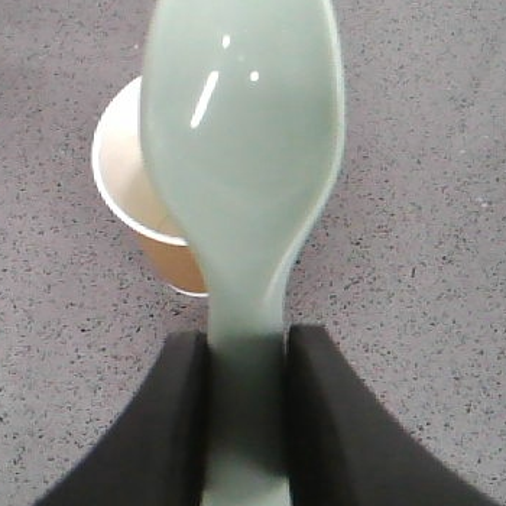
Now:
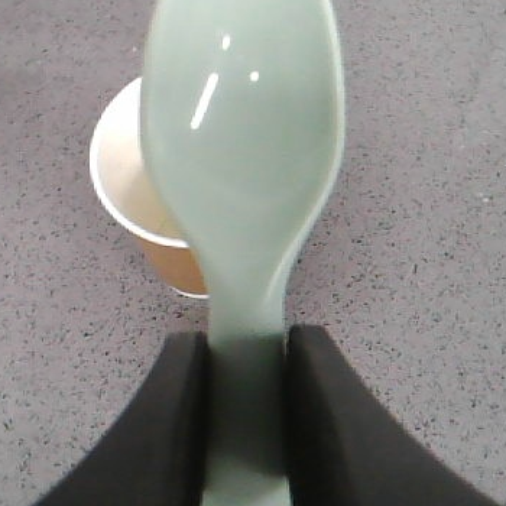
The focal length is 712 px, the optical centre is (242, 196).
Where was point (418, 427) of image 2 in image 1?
[413, 430]
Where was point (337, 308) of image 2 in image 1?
[335, 310]
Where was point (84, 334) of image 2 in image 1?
[81, 330]
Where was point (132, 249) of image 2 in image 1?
[131, 246]
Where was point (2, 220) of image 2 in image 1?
[0, 214]
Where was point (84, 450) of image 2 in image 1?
[78, 445]
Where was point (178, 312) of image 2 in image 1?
[175, 310]
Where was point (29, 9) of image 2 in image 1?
[32, 4]
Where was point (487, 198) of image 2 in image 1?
[486, 203]
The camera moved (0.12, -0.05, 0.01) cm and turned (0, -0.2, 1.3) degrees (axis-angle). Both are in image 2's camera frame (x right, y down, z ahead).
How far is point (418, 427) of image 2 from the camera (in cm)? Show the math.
In image 1: (413, 430)
Lens distortion: small
Corrected for the turn = (413, 430) rotated by (0, 0.2, -1.3) degrees = (421, 426)
Shift in x = 421 - 418 = 3 px, too small to triangulate
Depth ≈ 38.2 cm
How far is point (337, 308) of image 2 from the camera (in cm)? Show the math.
In image 1: (335, 310)
Lens distortion: small
Corrected for the turn = (335, 310) rotated by (0, 0.2, -1.3) degrees = (340, 308)
Shift in x = 340 - 337 = 3 px, too small to triangulate
Depth ≈ 41.1 cm
